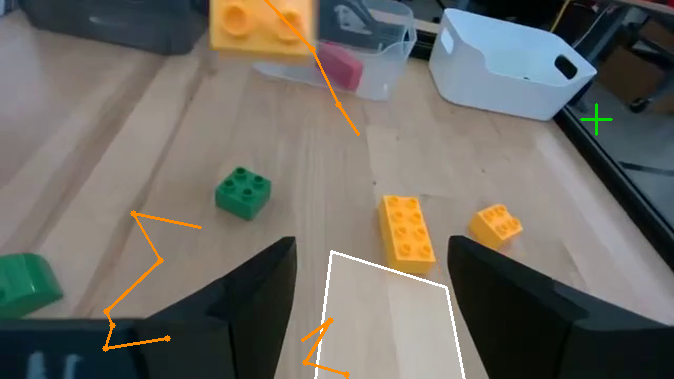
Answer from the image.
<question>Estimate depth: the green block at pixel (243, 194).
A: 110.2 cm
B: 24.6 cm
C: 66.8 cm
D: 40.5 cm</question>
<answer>B</answer>
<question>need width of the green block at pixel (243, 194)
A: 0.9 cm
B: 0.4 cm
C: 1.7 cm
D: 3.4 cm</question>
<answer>D</answer>
